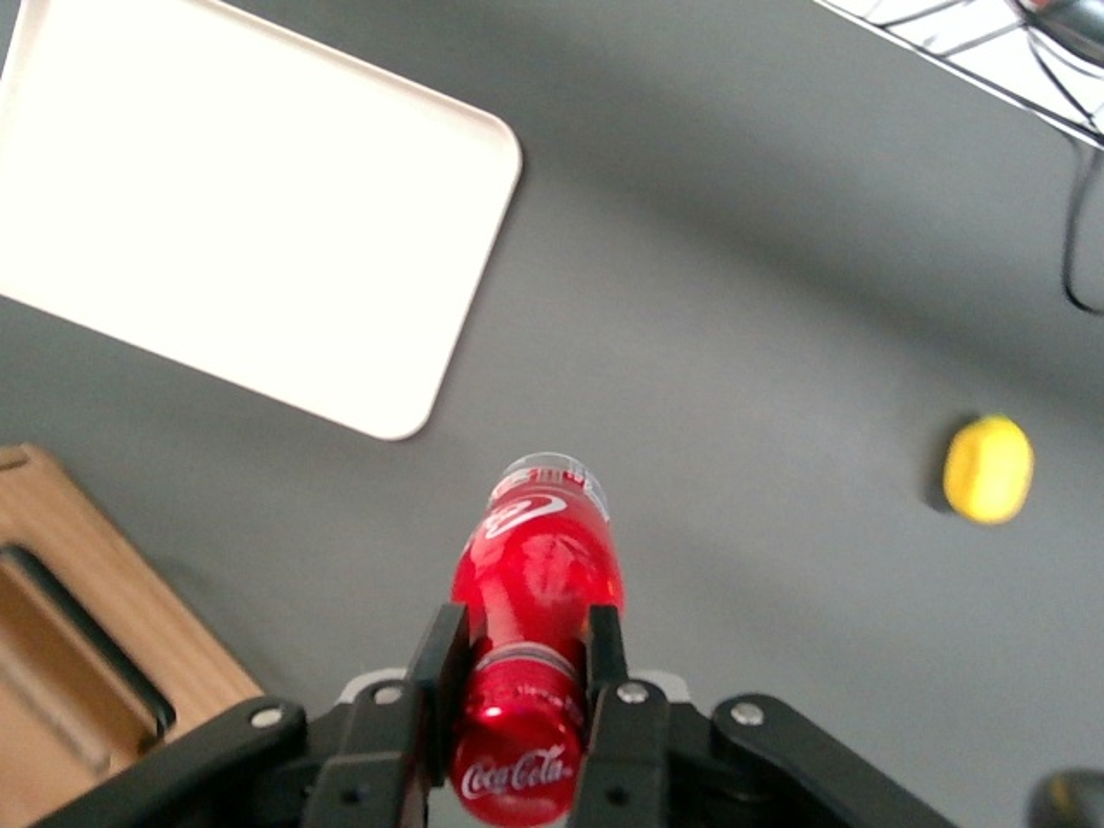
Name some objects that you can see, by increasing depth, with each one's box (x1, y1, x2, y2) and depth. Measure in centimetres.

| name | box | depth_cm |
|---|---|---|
| wooden box | [0, 445, 262, 828] | 44.3 |
| white tray | [0, 0, 521, 440] | 50.7 |
| yellow block | [944, 416, 1033, 524] | 52.8 |

